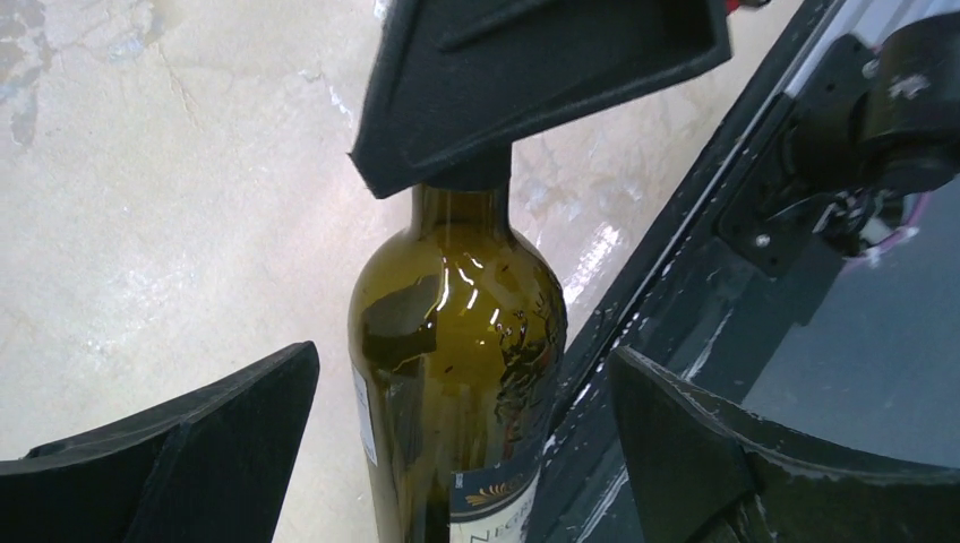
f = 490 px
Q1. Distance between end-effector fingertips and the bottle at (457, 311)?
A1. 1.6 centimetres

